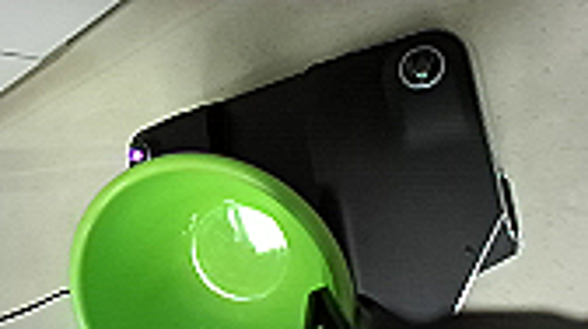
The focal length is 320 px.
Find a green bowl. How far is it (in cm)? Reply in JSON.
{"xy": [204, 250], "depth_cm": 18.1}
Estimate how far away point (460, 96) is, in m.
0.383
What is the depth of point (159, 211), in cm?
17.0
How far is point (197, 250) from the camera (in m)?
0.181
